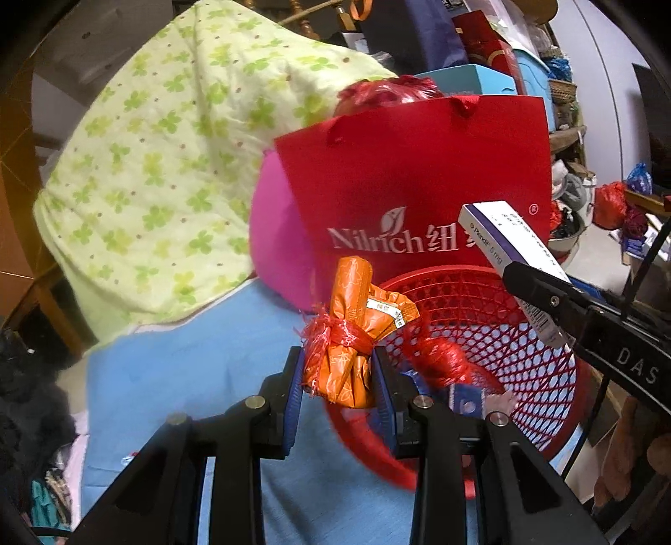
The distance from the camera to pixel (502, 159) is 8 inches.
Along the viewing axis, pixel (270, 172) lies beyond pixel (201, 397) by 6 inches.
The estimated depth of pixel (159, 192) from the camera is 30 inches.
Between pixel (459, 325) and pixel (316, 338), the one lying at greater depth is pixel (459, 325).
